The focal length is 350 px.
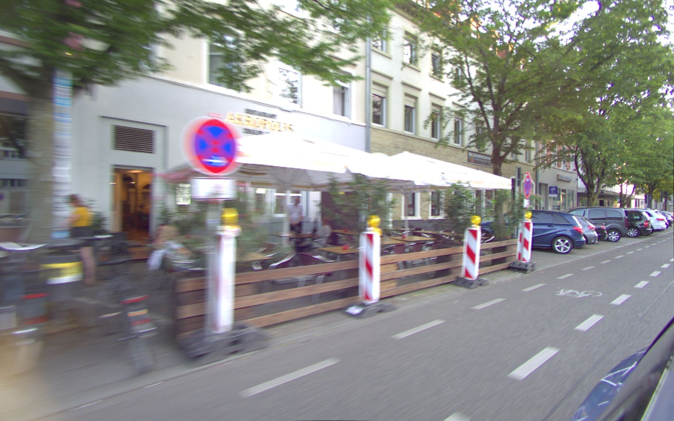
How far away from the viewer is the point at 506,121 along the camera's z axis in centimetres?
1227

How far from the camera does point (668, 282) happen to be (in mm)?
7211

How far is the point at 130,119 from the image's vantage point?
29.4 feet

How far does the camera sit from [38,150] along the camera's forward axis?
4.26 m

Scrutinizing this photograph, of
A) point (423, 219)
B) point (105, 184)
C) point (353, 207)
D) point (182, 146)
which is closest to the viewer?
point (353, 207)

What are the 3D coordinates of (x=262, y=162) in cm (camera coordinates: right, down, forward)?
(-98, -59, 485)

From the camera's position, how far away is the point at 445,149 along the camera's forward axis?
18354 mm

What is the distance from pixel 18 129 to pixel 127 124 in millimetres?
4448

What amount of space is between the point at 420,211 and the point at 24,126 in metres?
15.0

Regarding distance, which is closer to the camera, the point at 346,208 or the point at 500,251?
the point at 346,208

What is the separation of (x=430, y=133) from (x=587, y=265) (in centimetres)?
948

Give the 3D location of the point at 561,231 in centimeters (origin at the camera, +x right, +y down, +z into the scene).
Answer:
(830, 88, 1266)

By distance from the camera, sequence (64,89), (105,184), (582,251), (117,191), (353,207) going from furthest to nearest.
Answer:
(582,251) > (117,191) > (105,184) > (353,207) > (64,89)

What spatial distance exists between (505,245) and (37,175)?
9586 mm

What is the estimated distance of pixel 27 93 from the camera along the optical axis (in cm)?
430

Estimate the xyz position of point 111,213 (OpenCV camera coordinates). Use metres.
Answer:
(-5.51, 0.17, 8.71)

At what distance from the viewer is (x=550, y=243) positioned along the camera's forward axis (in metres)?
12.8

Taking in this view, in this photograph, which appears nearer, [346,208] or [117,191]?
[346,208]

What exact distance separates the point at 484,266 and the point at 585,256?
5267mm

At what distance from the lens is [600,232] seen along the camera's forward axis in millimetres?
16362

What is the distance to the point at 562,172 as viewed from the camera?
97.9 ft

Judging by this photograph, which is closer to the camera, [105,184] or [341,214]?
[341,214]

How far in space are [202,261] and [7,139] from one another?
33.7 feet
